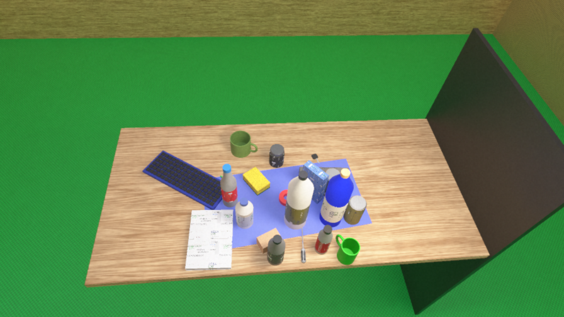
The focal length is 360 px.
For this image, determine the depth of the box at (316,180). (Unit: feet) 4.5 ft
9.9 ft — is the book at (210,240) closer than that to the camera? yes
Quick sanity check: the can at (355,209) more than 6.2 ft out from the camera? no
